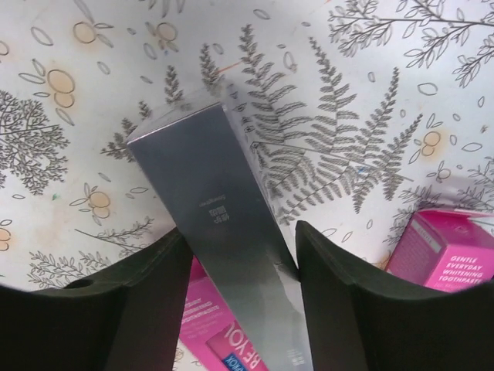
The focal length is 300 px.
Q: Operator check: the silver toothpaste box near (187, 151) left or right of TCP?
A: left
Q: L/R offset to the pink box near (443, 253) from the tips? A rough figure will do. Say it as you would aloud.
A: right: one hundred millimetres
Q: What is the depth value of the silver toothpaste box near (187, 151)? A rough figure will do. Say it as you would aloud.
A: one hundred three millimetres
